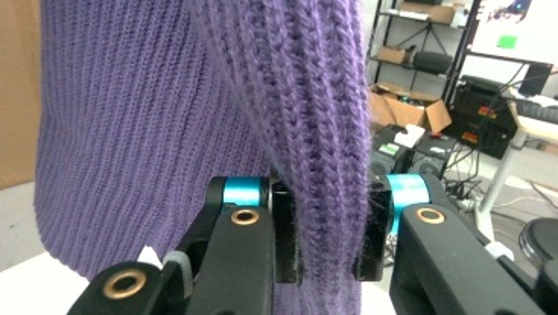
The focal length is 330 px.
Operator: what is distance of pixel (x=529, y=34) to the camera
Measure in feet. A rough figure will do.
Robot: 4
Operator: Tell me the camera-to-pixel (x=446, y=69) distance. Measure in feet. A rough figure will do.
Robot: 8
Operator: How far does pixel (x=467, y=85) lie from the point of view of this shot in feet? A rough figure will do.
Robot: 8
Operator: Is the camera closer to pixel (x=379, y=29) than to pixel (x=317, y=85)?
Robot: No
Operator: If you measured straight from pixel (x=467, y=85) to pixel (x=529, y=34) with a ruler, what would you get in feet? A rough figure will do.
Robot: 4
